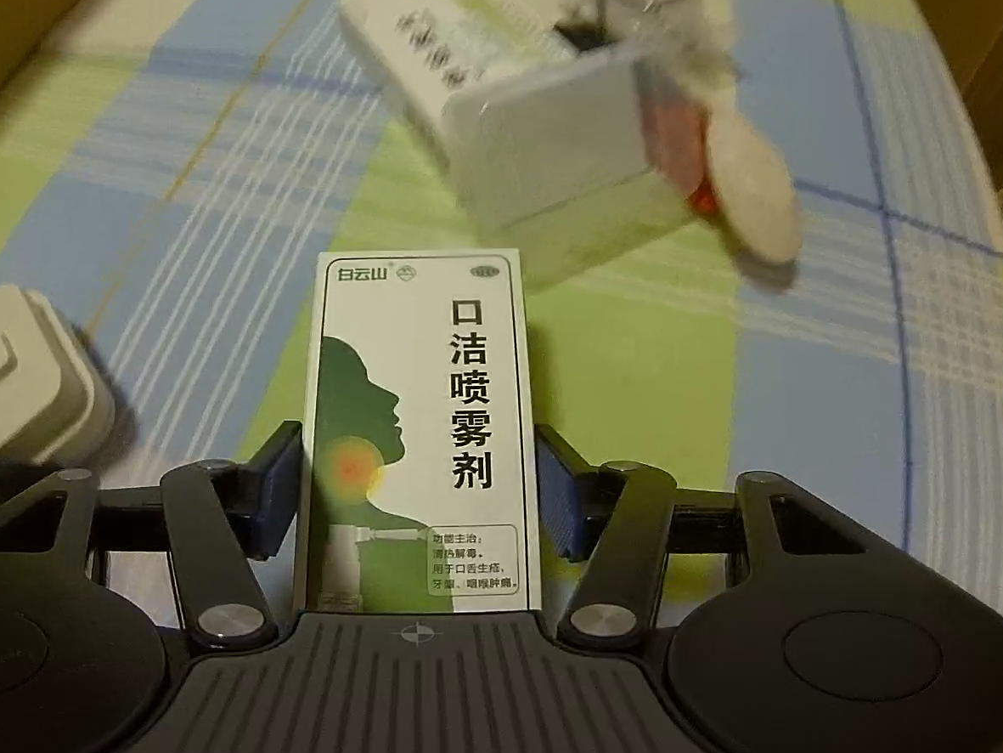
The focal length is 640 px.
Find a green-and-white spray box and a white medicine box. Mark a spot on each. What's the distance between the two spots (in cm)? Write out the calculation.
Green-and-white spray box: pixel (423, 428), depth ≈ 11.9 cm
White medicine box: pixel (461, 37), depth ≈ 24.9 cm
Difference across the image ≈ 13.1 cm
Depth difference = 24.9 − 11.9 = 13.0 cm
Straight-line distance = √(difference across the image² + depth difference²) = √(13.1² + 13.0²) = 18.5 cm
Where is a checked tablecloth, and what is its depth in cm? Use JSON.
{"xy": [213, 173], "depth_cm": 25.1}
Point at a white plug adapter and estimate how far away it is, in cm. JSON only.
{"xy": [9, 394], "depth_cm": 15.2}
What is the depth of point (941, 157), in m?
0.24
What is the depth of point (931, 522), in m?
0.15
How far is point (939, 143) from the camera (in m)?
0.24
